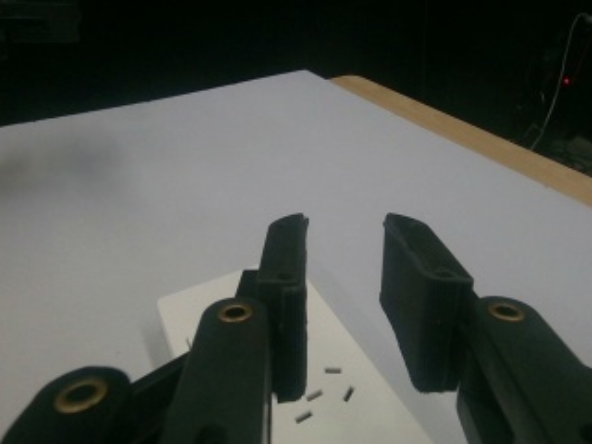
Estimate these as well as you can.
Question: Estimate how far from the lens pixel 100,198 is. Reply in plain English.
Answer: 348 millimetres from the camera.

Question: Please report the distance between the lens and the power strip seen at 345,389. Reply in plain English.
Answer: Close to 188 millimetres.

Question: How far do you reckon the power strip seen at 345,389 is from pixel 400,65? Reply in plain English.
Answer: Straight line: 1515 millimetres.

